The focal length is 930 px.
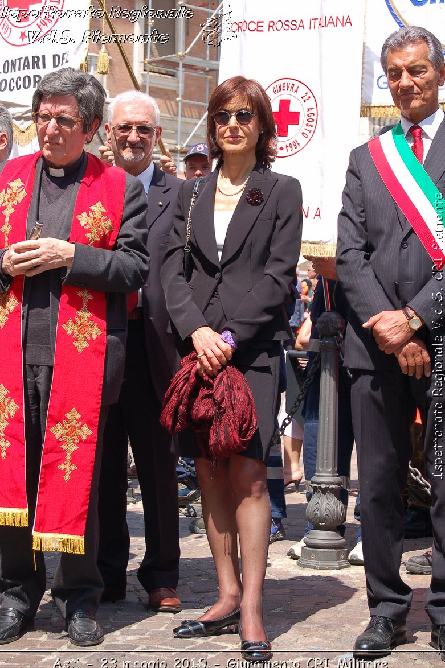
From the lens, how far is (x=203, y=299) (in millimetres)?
4168

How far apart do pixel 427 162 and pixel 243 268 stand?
91 cm

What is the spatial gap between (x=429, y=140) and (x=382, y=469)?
1417 millimetres

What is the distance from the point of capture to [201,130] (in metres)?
23.5

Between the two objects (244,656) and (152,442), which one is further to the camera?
(152,442)

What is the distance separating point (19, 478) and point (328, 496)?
224 cm

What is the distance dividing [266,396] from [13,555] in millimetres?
1365

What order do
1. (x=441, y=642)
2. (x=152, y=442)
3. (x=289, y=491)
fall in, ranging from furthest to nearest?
(x=289, y=491), (x=152, y=442), (x=441, y=642)

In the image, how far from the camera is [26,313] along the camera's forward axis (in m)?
4.11

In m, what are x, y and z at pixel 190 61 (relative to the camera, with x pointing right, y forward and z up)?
(-0.78, 22.73, 6.69)

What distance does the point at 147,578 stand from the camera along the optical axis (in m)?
4.66

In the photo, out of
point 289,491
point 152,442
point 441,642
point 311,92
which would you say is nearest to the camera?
point 441,642

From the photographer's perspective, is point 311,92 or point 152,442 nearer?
point 152,442

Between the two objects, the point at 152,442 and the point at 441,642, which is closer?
the point at 441,642

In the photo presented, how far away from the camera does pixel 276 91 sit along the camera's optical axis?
659 cm

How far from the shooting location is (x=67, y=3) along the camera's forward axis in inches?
303

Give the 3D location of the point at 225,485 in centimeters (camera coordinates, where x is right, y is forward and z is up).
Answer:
(1, 419, -68)

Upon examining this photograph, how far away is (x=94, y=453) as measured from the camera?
13.6 ft

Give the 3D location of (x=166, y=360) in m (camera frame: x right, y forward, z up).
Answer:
(-0.28, 4.57, -0.13)

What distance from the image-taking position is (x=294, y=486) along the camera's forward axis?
8466 millimetres

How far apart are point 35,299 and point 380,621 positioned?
2.04m

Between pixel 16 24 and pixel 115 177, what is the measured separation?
4274 millimetres

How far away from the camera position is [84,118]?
13.8ft
